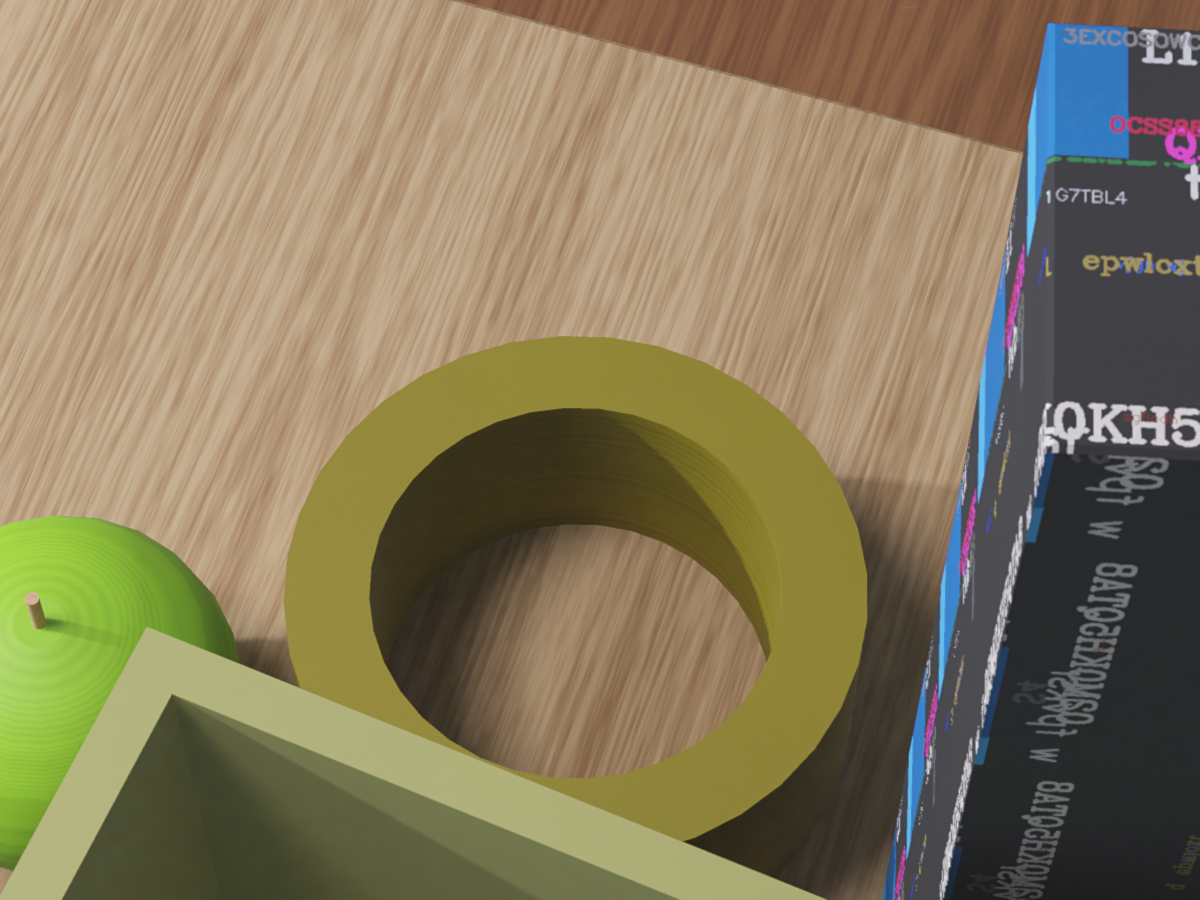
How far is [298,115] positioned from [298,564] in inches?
5.51

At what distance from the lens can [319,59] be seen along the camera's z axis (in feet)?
2.581

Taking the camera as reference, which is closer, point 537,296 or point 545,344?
point 545,344

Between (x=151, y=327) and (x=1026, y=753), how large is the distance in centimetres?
31.2

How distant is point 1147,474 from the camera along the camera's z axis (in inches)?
16.47

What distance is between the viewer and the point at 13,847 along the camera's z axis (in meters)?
0.661

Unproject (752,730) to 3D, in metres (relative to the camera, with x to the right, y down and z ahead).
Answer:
(0.027, 0.051, 0.659)

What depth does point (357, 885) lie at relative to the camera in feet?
1.854

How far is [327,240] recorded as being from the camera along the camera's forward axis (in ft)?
2.510

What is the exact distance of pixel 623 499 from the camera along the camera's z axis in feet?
2.366

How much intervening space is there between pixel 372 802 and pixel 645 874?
0.044 metres

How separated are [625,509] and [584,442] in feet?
0.088

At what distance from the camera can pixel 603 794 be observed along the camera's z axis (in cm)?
65.3

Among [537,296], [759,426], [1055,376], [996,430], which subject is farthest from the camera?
[537,296]

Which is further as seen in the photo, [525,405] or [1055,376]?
[525,405]

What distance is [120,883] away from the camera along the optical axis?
1.767ft

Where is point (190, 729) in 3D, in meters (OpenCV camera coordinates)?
(-0.060, 0.041, 0.538)

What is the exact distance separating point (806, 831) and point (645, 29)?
1.175 meters

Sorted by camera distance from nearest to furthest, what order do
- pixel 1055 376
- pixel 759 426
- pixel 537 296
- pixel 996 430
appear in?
1. pixel 1055 376
2. pixel 996 430
3. pixel 759 426
4. pixel 537 296

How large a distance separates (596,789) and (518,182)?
167mm

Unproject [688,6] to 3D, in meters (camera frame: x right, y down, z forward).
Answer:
(0.045, -0.223, 1.841)

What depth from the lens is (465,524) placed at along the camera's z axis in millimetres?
718

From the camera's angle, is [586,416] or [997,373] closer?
[997,373]
